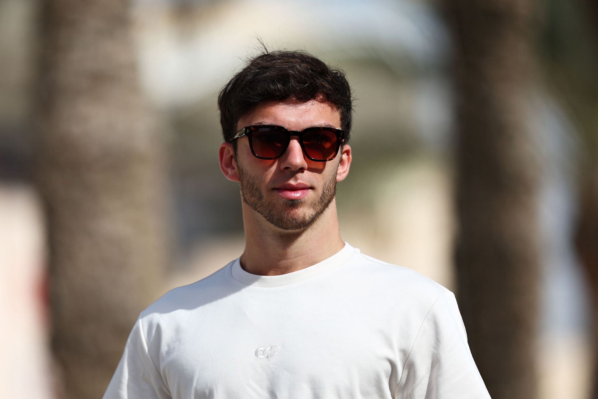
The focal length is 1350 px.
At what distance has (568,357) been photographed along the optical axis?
1128 inches

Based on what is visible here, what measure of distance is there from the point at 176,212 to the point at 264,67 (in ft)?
92.7

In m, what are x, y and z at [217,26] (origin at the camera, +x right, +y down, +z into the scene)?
(-1.84, -3.89, 30.33)

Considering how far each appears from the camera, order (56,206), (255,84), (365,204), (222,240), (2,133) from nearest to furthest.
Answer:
(255,84) < (56,206) < (365,204) < (2,133) < (222,240)

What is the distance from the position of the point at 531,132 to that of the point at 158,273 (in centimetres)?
358

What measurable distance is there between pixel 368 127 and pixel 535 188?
54.6ft

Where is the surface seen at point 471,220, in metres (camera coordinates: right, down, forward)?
(1.49, 0.18, 11.67)

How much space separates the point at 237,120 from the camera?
4719 mm

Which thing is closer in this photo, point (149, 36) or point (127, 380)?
point (127, 380)

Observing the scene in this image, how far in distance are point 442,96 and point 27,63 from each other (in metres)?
4.68

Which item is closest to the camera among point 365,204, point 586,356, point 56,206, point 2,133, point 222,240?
point 56,206

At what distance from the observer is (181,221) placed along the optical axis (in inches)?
1339

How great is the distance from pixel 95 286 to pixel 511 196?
3832 mm

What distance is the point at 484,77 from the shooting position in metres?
11.7

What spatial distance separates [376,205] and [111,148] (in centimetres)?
1272

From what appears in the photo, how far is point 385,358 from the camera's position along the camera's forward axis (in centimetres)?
394

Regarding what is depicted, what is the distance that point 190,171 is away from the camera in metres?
34.2

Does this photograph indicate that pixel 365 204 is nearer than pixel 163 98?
Yes

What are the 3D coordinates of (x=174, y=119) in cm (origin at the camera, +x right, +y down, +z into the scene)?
(-292, -187, 3156)

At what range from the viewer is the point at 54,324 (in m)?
9.68

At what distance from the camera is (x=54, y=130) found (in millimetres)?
9852

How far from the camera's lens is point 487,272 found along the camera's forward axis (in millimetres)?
11406
